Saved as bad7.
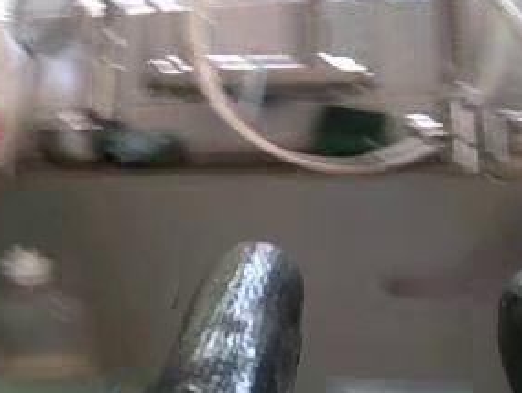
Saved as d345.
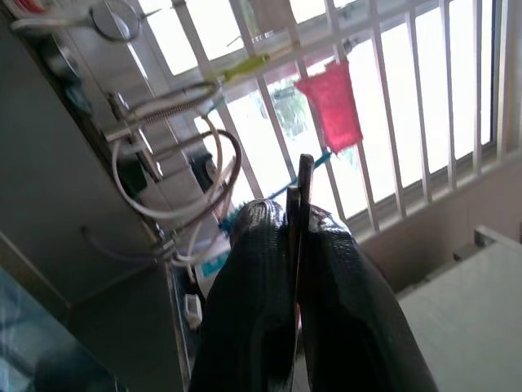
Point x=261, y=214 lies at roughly 8.0 cm from the camera.
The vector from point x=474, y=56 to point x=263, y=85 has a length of 60.9 cm.
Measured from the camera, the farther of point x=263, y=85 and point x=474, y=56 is point x=474, y=56.
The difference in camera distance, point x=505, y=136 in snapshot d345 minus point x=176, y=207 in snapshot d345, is 29.1 cm.
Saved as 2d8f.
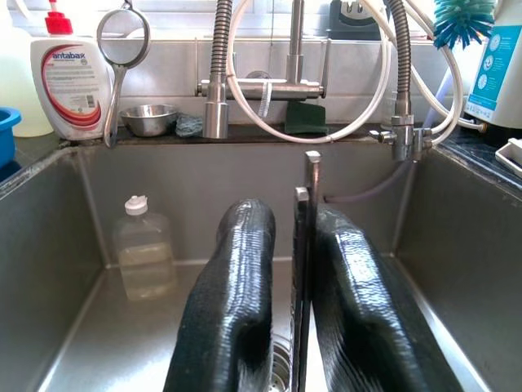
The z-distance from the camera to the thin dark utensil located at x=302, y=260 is 8.3 cm.
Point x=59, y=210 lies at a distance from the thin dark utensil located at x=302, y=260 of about 42.7 cm.
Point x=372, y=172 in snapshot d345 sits 92.8 cm from the camera.
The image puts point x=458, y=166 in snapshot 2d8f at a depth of 41.3 cm.
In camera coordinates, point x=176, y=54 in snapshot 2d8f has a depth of 47.3 cm.
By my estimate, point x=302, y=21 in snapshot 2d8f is 43.3 cm from the camera.
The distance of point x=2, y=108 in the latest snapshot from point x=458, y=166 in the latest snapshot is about 56.5 cm.
